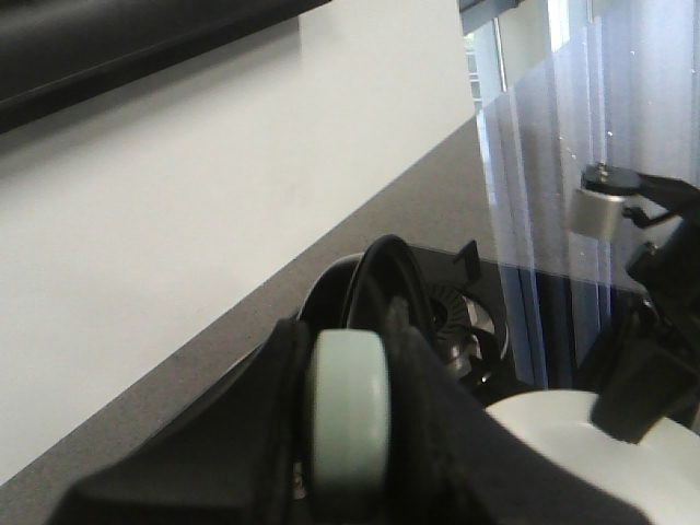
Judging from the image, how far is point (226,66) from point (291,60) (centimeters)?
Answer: 10.4 centimeters
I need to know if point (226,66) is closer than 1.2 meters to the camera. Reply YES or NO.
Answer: YES
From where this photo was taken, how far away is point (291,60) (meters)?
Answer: 0.713 meters
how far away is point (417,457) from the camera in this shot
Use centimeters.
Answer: 8.0 centimeters
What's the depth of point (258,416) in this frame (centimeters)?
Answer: 7.9 centimeters
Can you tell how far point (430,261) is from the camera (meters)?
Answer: 0.694 meters
